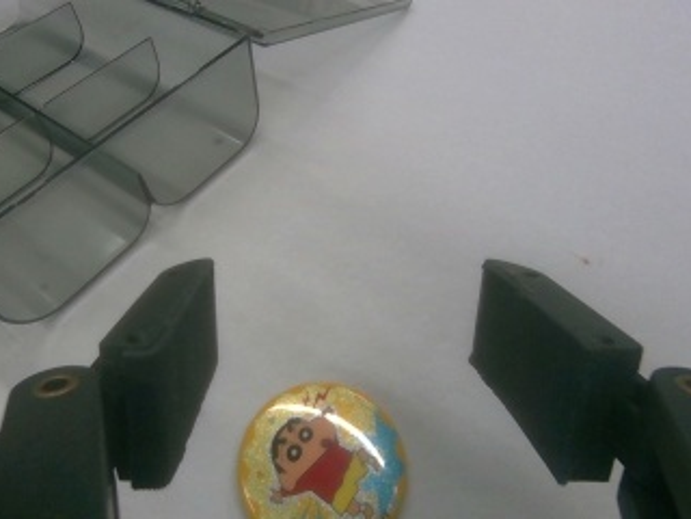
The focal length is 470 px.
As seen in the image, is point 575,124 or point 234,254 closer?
point 234,254

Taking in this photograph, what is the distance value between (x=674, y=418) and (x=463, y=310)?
0.096m

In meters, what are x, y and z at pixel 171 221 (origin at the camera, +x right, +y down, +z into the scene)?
(-0.067, -0.014, 0.175)

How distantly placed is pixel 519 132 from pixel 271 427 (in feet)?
0.517

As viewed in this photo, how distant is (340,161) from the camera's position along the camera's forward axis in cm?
19.4

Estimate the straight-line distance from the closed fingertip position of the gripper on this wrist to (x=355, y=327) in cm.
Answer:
4.3

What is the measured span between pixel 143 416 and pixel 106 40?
222 mm

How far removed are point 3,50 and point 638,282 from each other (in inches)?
11.16

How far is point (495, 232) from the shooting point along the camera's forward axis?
175 mm

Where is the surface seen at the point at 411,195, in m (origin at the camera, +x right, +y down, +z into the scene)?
(0.025, -0.025, 0.184)

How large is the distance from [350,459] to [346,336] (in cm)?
3.9

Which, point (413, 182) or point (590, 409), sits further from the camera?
point (413, 182)

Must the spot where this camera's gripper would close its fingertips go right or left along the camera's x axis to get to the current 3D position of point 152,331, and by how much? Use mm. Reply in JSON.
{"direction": "left", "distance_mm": 28}

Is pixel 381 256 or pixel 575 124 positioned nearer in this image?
pixel 381 256

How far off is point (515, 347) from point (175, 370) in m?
0.058

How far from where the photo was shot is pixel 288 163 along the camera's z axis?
7.62 inches

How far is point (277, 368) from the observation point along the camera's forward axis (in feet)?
0.473

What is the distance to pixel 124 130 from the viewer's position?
0.453 ft

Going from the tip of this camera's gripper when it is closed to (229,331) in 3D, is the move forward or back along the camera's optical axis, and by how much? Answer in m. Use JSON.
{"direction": "forward", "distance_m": 0.038}

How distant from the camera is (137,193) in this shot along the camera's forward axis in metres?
0.154

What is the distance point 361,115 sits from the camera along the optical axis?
21.1 cm

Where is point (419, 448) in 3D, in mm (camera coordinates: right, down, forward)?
(20, 53, 132)

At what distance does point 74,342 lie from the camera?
0.480ft

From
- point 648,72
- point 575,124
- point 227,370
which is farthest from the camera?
point 648,72

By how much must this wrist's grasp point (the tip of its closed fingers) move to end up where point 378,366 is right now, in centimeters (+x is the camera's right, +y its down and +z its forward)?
(1.1, 2.6, 3.3)

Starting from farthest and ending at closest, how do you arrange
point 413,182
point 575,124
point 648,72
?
point 648,72
point 575,124
point 413,182

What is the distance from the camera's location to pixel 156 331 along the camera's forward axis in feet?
0.224
